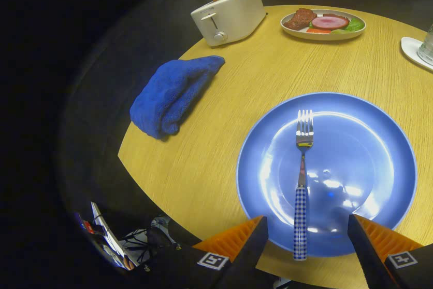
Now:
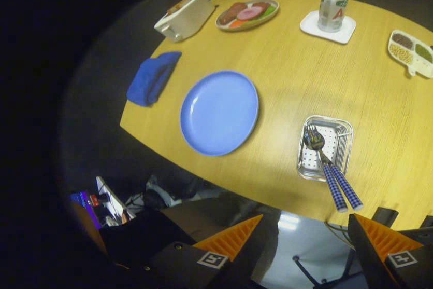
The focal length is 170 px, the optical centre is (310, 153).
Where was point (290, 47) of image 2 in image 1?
[406, 77]
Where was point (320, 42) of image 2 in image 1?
[432, 76]
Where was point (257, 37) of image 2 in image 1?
[354, 56]
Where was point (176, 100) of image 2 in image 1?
[215, 135]
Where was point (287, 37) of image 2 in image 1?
[394, 63]
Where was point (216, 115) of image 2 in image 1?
[322, 176]
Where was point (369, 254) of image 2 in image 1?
on the gripper
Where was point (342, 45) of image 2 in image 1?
out of view
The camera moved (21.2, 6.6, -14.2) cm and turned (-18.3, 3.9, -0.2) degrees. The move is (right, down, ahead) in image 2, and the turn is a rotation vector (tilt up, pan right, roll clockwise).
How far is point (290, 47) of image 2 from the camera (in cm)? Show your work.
Match in image 1: (406, 77)
Lens distortion: too large to triangulate
Depth ~ 33.6 cm
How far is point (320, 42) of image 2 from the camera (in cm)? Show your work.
Match in image 1: (432, 76)
Lens distortion: too large to triangulate
Depth ~ 33.6 cm
